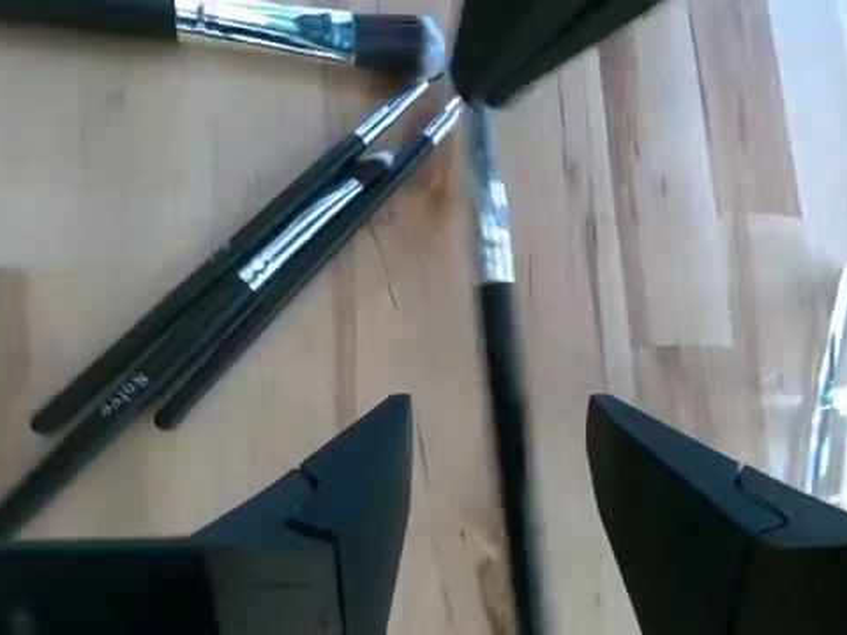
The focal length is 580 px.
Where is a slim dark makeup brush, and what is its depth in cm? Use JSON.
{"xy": [124, 351], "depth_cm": 13.2}
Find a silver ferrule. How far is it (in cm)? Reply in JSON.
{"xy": [309, 32], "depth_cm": 15.7}
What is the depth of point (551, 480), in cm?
16.7
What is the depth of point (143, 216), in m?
0.141
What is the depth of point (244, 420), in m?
0.142
